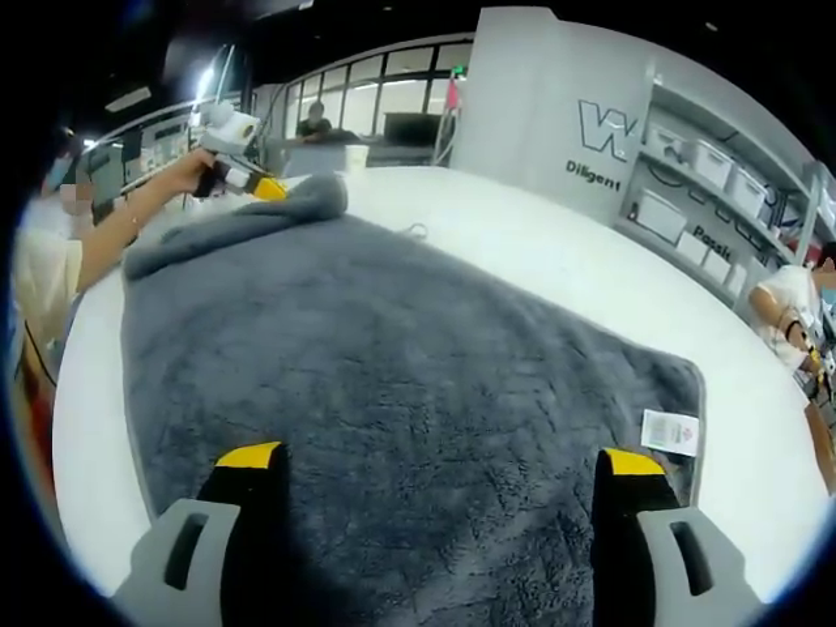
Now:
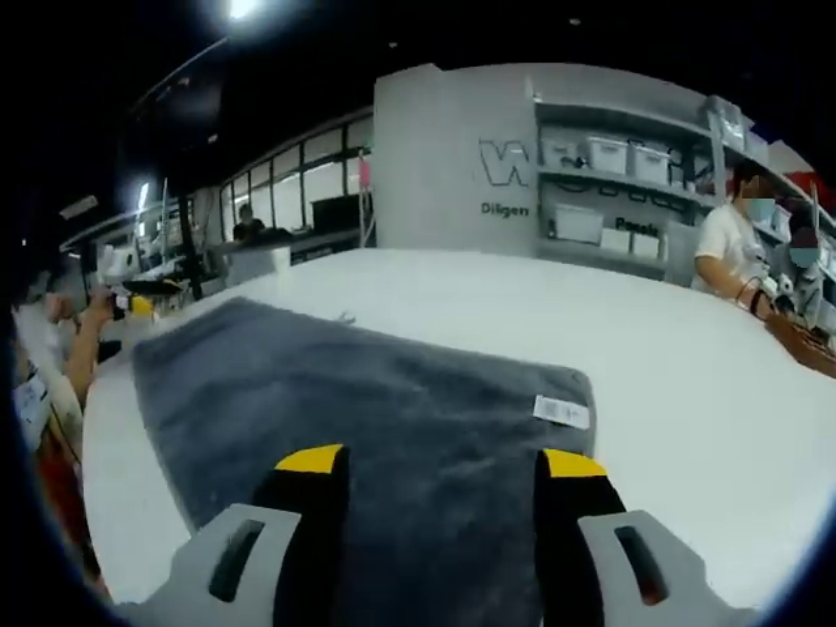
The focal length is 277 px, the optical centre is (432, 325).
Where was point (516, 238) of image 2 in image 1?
[596, 206]
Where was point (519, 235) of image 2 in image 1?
[599, 205]
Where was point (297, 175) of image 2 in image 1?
[374, 85]
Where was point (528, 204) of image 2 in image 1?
[619, 179]
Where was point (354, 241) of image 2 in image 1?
[425, 159]
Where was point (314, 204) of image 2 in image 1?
[387, 115]
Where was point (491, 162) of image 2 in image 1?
[589, 124]
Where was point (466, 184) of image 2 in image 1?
[558, 136]
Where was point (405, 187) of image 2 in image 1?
[493, 120]
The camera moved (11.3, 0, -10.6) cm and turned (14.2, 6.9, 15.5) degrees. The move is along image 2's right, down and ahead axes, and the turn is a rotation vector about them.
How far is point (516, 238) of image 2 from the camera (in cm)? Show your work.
Match in image 1: (596, 206)
Lens distortion: too large to triangulate
Estimated depth: about 244.4 cm
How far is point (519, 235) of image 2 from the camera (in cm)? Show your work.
Match in image 1: (599, 205)
Lens distortion: too large to triangulate
Estimated depth: about 242.1 cm
